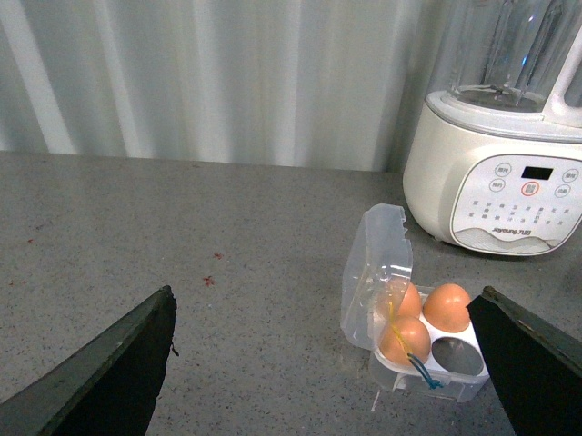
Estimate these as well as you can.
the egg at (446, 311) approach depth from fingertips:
15.9 cm.
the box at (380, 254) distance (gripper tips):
15.9 cm.
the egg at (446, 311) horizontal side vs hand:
Right.
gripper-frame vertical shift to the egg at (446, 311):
15.7 cm down.
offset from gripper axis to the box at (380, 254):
5.4 cm right, 7.5 cm down.
